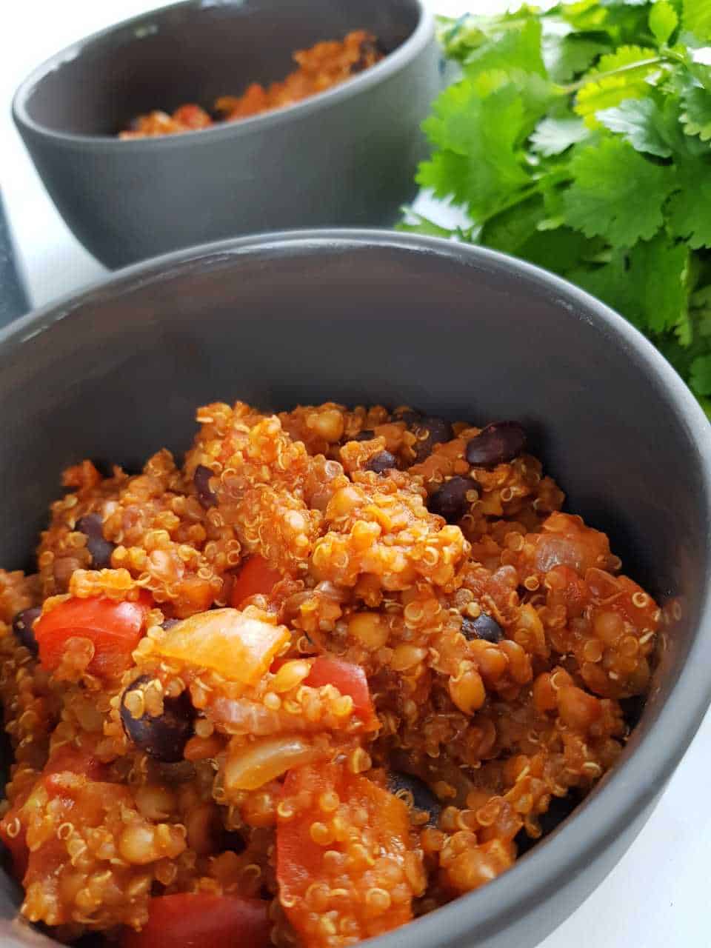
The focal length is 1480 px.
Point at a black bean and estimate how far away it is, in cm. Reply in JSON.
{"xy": [159, 726], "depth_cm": 26.3}
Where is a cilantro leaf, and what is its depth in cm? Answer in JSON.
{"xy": [476, 145], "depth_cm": 36.7}
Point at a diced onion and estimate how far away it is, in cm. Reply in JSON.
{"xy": [266, 761], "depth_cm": 25.9}
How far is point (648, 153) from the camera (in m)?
0.348
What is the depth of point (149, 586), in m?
0.288
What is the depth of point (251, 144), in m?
0.361
